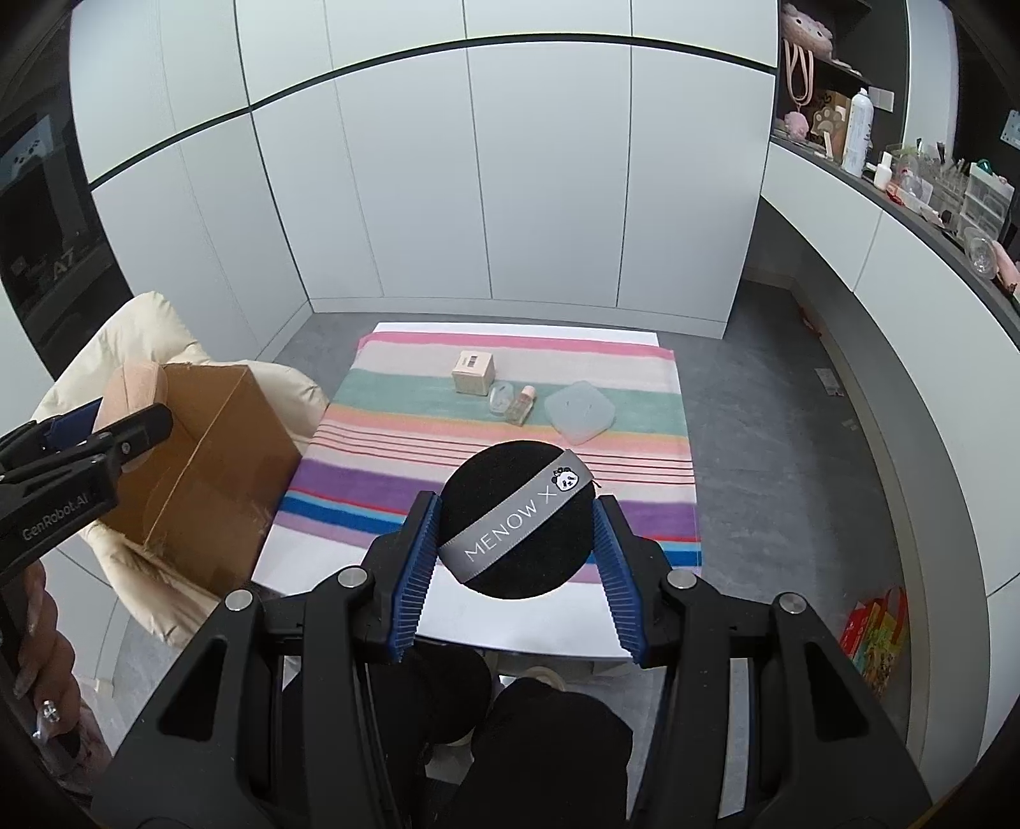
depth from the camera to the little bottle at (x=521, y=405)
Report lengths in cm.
around 57.5 centimeters

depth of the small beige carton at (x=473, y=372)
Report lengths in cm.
around 58.0 centimeters

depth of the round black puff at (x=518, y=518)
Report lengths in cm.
around 11.4 centimeters

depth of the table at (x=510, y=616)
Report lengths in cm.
around 38.2 centimeters

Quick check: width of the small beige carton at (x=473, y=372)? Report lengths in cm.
around 6.6 centimeters

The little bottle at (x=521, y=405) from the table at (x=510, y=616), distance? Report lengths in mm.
around 298 millimeters

